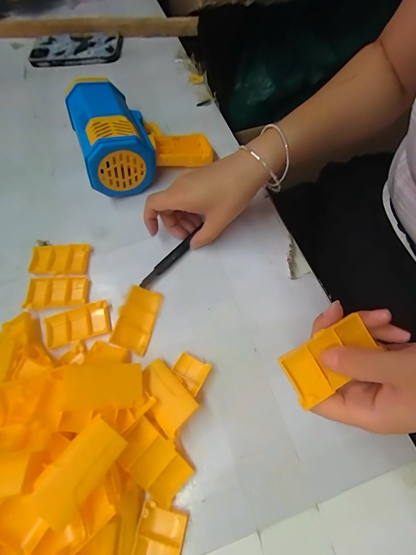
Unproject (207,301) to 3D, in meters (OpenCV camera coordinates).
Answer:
(-0.001, 0.027, 0.306)

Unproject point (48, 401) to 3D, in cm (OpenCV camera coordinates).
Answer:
(-12.3, 9.5, 21.4)

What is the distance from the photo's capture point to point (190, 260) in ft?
1.06

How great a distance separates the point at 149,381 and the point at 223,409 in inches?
2.83

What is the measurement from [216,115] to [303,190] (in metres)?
0.18

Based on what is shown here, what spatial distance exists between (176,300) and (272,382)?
5.02 inches

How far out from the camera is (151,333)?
29.0 centimetres

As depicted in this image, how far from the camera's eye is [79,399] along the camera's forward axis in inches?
8.80

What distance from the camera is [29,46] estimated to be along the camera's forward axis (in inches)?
23.21

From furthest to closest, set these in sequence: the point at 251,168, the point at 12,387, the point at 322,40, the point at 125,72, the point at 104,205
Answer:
the point at 322,40 → the point at 125,72 → the point at 104,205 → the point at 251,168 → the point at 12,387

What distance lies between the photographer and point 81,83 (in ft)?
1.16

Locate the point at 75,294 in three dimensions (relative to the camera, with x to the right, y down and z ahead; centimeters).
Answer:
(-14.8, 1.9, 31.1)

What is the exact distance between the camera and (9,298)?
1.069ft

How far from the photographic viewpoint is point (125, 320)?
282 mm

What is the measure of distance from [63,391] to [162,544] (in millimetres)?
140

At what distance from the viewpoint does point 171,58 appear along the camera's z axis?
51.0 cm

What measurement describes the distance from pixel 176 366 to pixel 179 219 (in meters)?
0.17

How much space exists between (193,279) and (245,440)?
0.17 m

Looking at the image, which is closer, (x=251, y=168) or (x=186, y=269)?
(x=251, y=168)

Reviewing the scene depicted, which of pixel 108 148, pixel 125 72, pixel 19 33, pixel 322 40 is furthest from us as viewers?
pixel 322 40

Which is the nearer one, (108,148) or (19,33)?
(108,148)

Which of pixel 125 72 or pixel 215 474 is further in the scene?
pixel 125 72

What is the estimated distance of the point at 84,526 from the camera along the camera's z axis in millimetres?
189
